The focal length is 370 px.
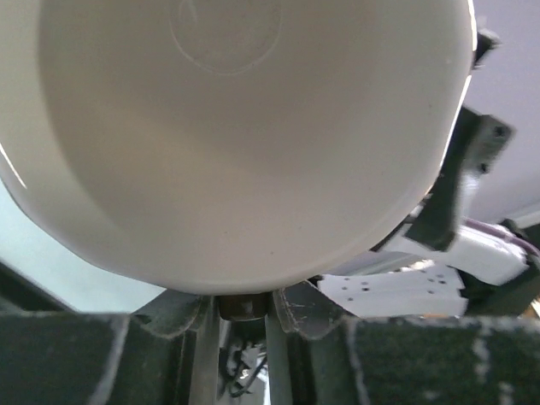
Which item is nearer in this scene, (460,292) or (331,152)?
(331,152)

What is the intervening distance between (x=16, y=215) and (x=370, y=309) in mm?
453

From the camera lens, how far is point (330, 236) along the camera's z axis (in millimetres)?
90

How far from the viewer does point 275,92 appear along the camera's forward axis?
99mm

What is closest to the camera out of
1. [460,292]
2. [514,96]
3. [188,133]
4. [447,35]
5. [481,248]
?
[447,35]

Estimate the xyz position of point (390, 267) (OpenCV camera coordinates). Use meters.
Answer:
(0.282, 0.154, 0.879)

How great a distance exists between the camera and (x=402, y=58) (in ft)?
0.279

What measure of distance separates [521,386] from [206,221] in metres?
0.073

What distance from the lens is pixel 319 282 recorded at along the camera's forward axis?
55.7 cm

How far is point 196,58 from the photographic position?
0.098m

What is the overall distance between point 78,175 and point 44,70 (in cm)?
2.4

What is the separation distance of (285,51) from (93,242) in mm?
67

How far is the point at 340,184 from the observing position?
94 mm

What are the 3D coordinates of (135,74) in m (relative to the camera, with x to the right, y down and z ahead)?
(-0.035, -0.033, 0.093)

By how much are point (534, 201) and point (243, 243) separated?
35.42 inches

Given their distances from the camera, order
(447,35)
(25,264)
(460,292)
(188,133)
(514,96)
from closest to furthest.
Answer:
(447,35)
(188,133)
(25,264)
(460,292)
(514,96)

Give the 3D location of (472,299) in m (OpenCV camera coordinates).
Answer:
(0.265, 0.127, 0.495)

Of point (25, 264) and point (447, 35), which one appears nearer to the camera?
point (447, 35)

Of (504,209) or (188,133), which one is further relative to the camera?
(504,209)

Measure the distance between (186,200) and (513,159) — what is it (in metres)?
0.838

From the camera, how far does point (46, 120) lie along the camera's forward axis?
7.8 centimetres

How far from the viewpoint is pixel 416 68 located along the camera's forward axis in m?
0.084

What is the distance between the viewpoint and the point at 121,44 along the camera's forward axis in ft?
0.291
